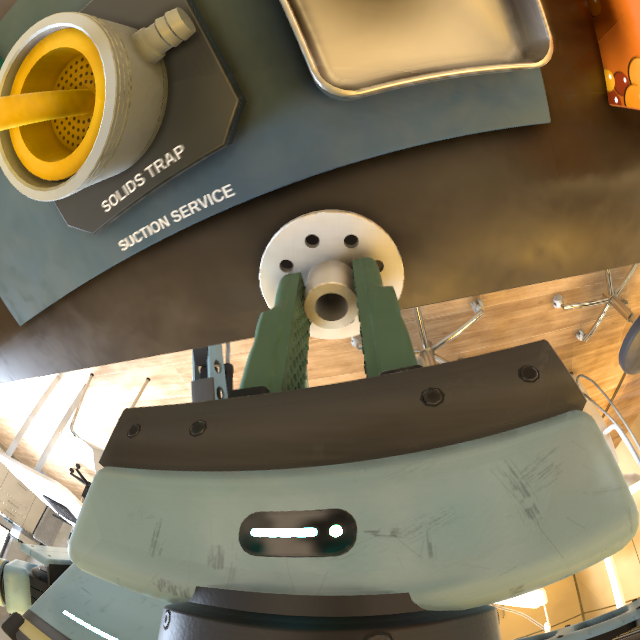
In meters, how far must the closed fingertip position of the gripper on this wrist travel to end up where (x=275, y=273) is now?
0.03

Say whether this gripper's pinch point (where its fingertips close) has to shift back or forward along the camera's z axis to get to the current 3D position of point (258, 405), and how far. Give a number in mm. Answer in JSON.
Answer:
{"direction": "back", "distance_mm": 84}

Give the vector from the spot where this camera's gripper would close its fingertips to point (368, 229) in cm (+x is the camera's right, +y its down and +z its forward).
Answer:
(1.6, -2.3, -1.3)

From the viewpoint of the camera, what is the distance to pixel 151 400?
1.68 metres

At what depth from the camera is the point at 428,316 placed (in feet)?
4.21

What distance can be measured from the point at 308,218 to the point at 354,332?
0.07 metres

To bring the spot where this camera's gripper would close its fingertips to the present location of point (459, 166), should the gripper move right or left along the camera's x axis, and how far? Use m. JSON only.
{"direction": "right", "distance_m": 0.069}

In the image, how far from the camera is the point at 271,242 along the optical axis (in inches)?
5.64

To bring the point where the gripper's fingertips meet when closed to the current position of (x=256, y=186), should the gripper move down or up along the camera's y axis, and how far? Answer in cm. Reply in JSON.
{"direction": "up", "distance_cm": 5.1}

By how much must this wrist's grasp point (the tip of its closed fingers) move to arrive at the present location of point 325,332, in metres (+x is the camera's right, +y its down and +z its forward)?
(-0.002, 0.024, 0.020)

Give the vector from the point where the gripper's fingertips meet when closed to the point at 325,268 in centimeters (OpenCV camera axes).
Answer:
(-0.3, -0.5, -1.1)

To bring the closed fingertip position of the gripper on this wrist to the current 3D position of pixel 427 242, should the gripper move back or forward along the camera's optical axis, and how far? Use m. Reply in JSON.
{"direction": "forward", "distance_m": 0.024}

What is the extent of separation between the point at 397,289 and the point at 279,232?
0.207 feet

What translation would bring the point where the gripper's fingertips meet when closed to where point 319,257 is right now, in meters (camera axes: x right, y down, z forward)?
(-0.005, -0.012, -0.005)

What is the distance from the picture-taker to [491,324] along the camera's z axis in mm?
1294

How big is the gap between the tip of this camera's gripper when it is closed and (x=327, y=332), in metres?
0.03

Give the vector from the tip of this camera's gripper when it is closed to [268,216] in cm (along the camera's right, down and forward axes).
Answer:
(-3.4, -4.0, 1.8)

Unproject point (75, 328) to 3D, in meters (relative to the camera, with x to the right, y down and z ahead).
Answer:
(-0.211, 0.007, 0.223)

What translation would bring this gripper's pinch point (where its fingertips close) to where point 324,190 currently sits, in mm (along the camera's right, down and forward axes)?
(-3, -51, 9)

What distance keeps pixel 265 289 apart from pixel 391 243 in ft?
0.21
